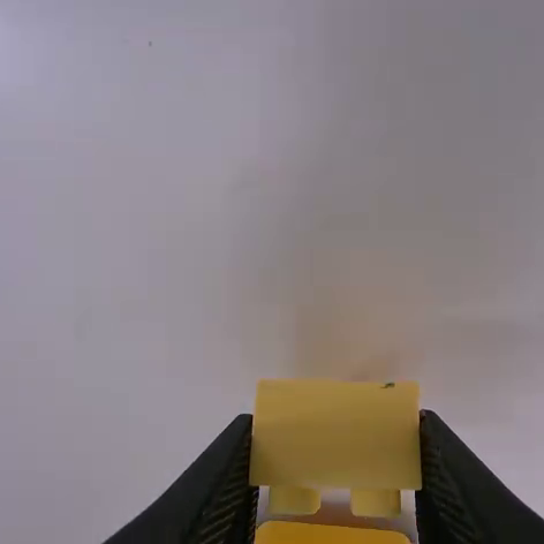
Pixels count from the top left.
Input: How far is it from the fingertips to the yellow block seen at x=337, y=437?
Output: 0.9 cm
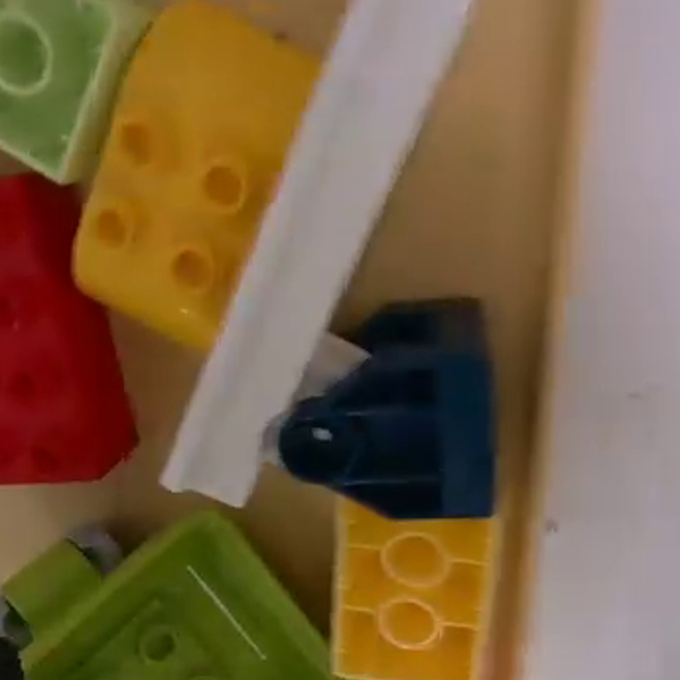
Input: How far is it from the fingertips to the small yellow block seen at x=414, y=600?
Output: 6.5 cm
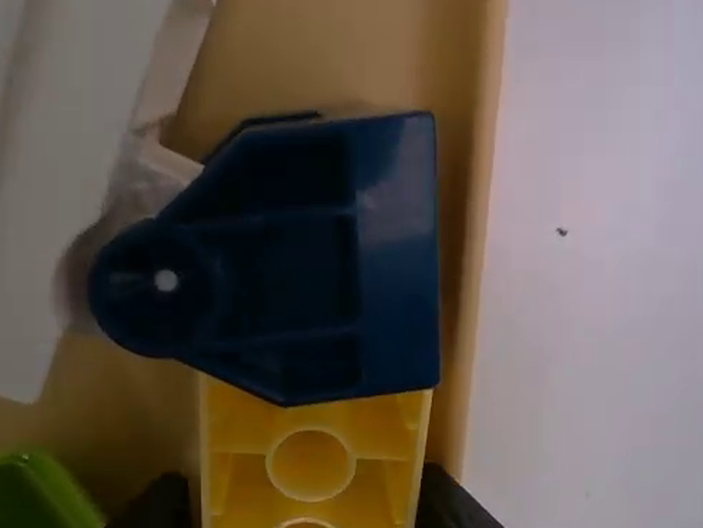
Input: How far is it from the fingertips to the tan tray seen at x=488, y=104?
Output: 7.1 cm
